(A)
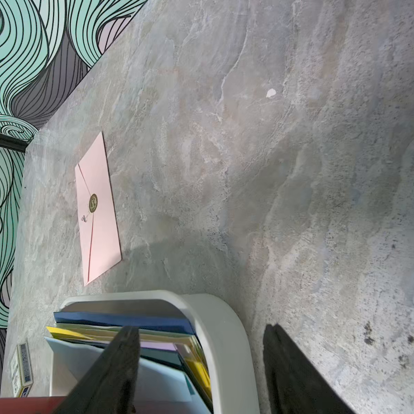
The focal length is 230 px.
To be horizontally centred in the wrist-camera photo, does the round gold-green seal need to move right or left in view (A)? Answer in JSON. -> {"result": "right"}
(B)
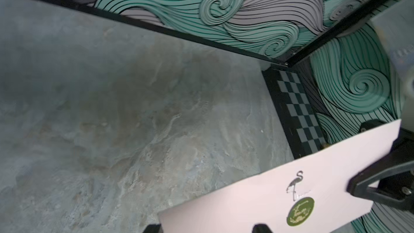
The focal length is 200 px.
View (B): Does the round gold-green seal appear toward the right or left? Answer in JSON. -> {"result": "right"}
